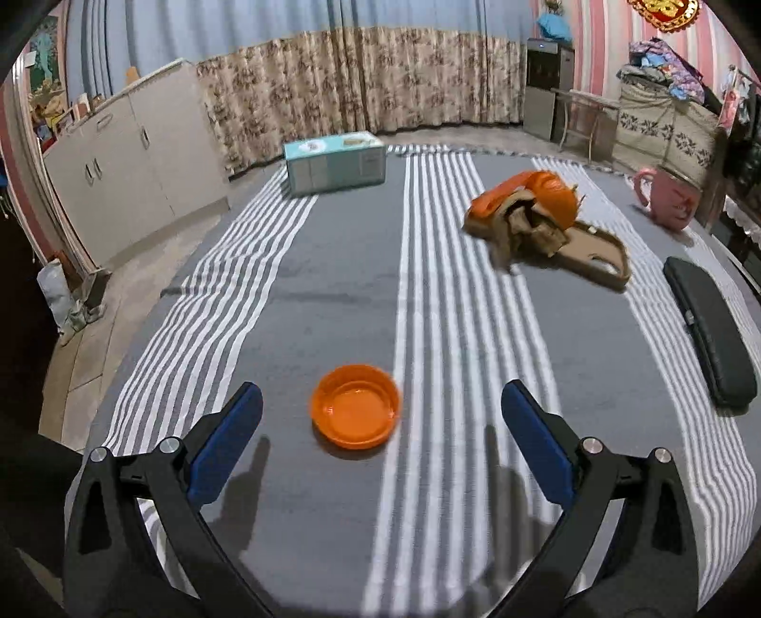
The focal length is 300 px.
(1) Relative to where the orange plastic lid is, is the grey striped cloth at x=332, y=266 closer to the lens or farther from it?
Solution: farther
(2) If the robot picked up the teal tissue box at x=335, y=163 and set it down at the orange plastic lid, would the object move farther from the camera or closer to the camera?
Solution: closer
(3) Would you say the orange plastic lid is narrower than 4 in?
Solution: yes
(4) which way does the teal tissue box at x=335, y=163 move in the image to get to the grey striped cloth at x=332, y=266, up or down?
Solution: down
